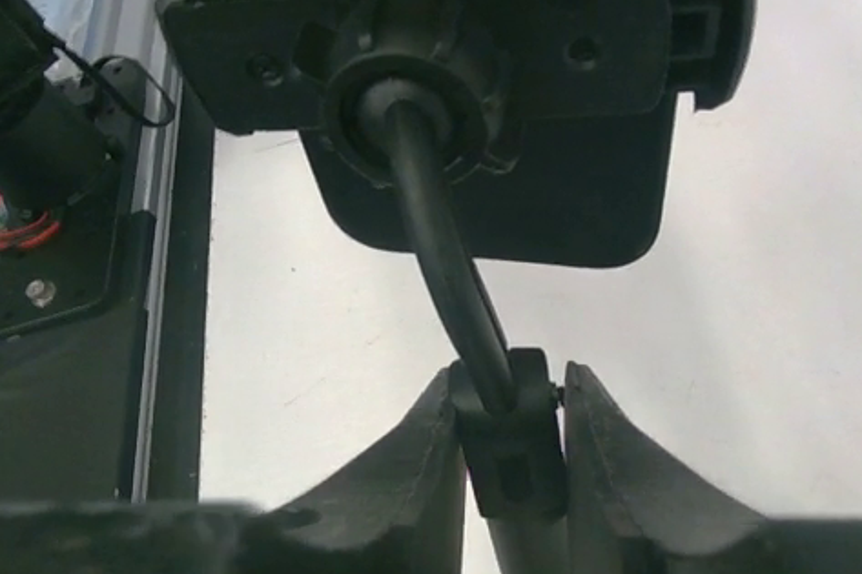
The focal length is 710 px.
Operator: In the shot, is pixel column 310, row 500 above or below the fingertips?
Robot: below
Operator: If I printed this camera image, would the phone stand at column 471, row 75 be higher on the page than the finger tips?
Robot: yes
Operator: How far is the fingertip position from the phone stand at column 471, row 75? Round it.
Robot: 7 centimetres
